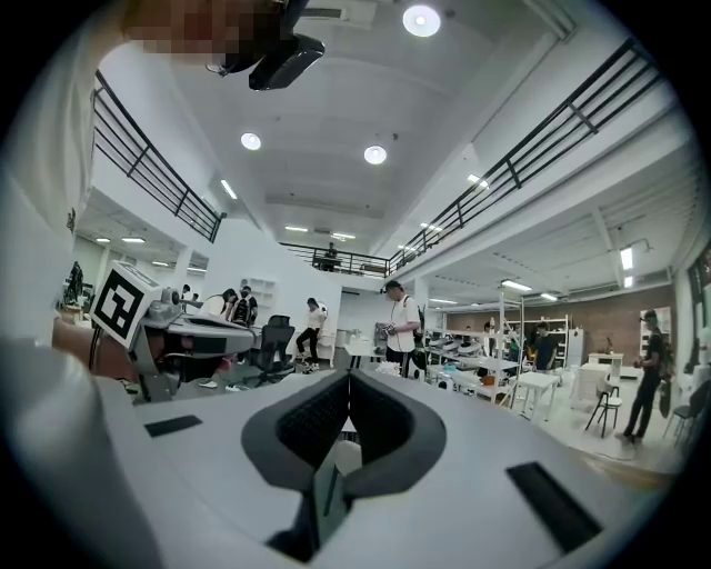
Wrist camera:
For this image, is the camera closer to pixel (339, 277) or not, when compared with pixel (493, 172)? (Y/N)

N.

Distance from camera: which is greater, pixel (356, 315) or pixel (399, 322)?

pixel (356, 315)

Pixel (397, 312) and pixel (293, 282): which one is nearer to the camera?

pixel (397, 312)

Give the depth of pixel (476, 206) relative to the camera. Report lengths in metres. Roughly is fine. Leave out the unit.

2.4

